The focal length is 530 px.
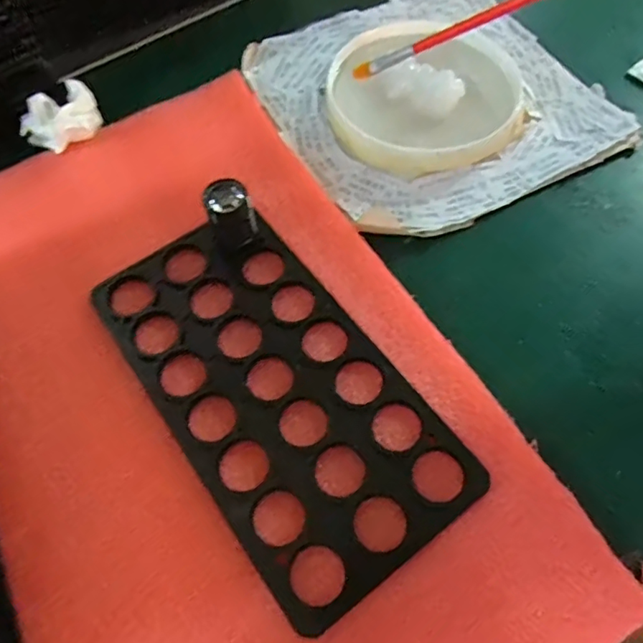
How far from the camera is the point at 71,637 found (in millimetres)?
211

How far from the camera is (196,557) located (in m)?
0.221

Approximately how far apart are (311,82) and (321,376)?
0.217 metres

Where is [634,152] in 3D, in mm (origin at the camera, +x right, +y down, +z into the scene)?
(191, -103, 326)

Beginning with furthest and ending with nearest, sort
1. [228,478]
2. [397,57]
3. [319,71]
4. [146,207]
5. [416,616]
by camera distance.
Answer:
1. [319,71]
2. [146,207]
3. [397,57]
4. [228,478]
5. [416,616]

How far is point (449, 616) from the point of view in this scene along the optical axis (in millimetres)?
210

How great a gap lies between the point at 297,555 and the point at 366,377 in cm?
8.3

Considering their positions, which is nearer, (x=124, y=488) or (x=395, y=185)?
(x=124, y=488)

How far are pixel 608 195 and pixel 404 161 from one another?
120 millimetres

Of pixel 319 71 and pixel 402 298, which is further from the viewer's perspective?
pixel 319 71

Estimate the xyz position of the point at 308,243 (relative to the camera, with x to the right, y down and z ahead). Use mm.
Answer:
(-7, -42, 291)

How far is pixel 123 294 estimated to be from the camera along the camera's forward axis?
27.7 cm

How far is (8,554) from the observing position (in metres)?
0.224

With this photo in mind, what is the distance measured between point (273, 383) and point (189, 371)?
42 millimetres

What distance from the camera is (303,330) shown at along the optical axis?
26.7 centimetres

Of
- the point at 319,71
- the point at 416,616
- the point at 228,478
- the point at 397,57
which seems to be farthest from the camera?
the point at 319,71

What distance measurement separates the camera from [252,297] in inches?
10.88

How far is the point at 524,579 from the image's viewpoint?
0.214 metres

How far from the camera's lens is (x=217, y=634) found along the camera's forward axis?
0.681ft

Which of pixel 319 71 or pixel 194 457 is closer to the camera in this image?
pixel 194 457

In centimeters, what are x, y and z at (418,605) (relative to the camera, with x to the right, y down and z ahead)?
(3.9, 11.3, 21.2)

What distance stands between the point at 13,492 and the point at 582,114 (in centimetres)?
38.0

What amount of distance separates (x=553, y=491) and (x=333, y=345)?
0.117 metres
